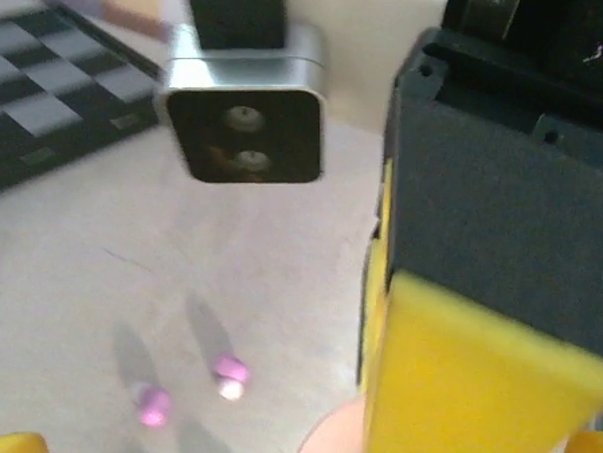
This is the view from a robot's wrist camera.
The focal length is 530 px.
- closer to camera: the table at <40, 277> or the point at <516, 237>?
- The point at <516, 237>.
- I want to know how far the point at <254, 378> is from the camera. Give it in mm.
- 315 mm.
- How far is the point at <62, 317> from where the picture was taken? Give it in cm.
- 32.5 cm.
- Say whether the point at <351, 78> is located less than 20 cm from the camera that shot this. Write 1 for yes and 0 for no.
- 1
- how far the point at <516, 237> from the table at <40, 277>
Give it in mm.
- 338 mm.
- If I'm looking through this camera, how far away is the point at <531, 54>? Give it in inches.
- 4.1 in.
